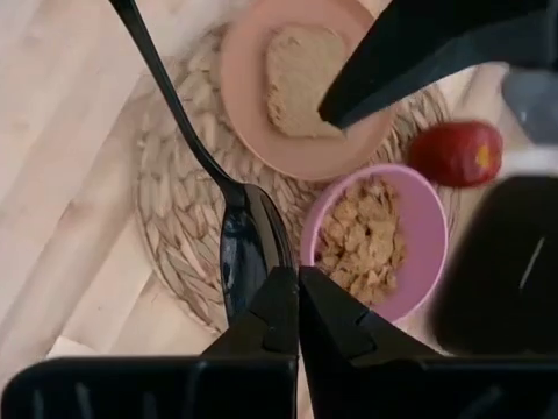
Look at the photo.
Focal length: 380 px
[request] From this vantage point, how far off is the spot at pixel (x=249, y=36) in centimetres?
[reply] 34.4cm
[request] Between the spot at pixel (x=55, y=83) and the spot at pixel (x=401, y=295), what's the distance in centimetres?
[reply] 37.3cm
[request] Give me the depth of the spot at pixel (x=9, y=30). Report lengths in centimetres.
[reply] 28.6cm
[request] Find the distance between the spot at pixel (x=274, y=264) and the camera. Report lengths in centimetres.
[reply] 12.1cm
[request] Tell me the distance between the spot at pixel (x=274, y=264) and the spot at pixel (x=92, y=38). Report lengths in centimetres.
[reply] 29.3cm
[request] Give me the depth of the spot at pixel (x=77, y=251). Report lengths in centimetres.
[reply] 32.0cm
[request] Is the spot at pixel (x=401, y=295) or is the spot at pixel (x=92, y=38) the farther one from the camera?
[reply] The spot at pixel (x=401, y=295)
[request] What's the depth of the spot at pixel (x=55, y=83) in this frame in centimetres?
[reply] 30.2cm
